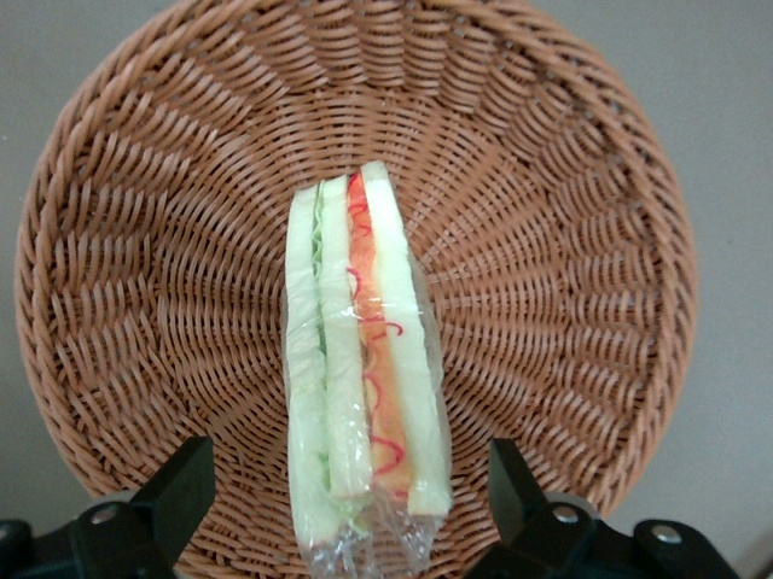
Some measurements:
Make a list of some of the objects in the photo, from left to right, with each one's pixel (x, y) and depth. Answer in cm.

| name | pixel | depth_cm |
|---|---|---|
| wrapped sandwich | [368, 451] | 14.0 |
| brown wicker basket | [545, 220] | 23.4 |

